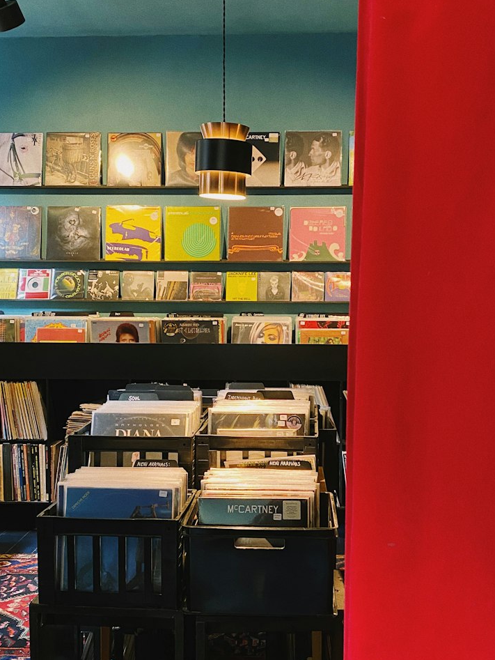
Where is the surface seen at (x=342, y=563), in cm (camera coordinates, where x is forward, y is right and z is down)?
(271, 37, 91)

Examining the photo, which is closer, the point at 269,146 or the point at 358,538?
the point at 358,538

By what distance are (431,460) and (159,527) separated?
4.27 ft

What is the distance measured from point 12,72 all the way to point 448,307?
4981 mm

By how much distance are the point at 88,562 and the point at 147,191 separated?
344 cm

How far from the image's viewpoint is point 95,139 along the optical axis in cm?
485

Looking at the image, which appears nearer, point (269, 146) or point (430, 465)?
point (430, 465)

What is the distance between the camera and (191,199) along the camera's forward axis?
16.0 ft

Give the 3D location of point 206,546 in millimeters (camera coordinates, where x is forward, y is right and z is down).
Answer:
(1758, -103, 543)

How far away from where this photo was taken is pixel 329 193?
15.8 ft

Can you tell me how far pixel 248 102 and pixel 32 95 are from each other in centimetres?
149

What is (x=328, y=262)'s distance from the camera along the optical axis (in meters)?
4.81

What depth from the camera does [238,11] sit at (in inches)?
174

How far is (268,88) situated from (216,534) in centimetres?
375

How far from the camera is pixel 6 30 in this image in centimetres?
379

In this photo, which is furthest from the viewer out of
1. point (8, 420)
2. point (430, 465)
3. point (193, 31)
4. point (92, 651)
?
point (193, 31)

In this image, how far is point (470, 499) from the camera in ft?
1.97

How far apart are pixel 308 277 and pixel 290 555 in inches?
127

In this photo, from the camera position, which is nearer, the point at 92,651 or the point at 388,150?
the point at 388,150

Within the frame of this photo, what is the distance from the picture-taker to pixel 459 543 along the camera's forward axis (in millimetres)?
606

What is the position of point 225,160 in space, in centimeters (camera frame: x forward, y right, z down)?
(318, -10, -76)

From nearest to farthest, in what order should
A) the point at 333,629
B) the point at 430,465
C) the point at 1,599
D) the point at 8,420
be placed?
1. the point at 430,465
2. the point at 333,629
3. the point at 1,599
4. the point at 8,420

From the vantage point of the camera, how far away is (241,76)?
15.8 ft
